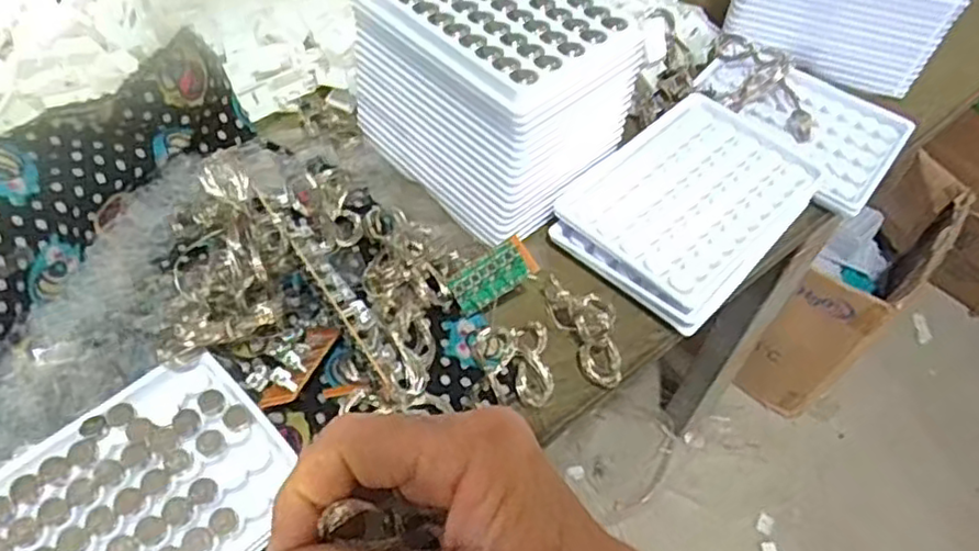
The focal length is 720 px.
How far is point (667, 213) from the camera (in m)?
0.398
